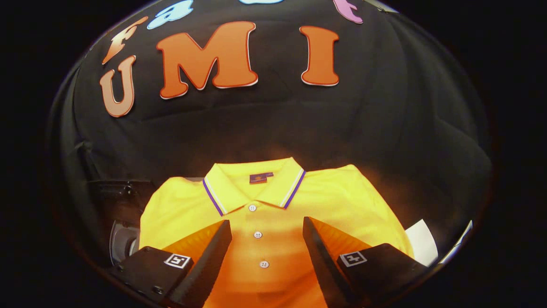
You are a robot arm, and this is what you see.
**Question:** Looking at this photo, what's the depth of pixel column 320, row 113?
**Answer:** 57 cm

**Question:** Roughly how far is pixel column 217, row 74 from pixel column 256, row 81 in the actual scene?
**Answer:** 14 cm

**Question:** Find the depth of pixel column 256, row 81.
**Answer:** 47 cm

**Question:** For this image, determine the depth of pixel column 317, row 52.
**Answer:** 42 cm

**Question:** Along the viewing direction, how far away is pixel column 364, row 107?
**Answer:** 56 cm

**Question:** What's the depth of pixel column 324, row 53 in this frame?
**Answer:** 43 cm

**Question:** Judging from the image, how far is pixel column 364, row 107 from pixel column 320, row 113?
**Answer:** 22 cm

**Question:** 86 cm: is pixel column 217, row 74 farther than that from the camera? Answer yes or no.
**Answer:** No

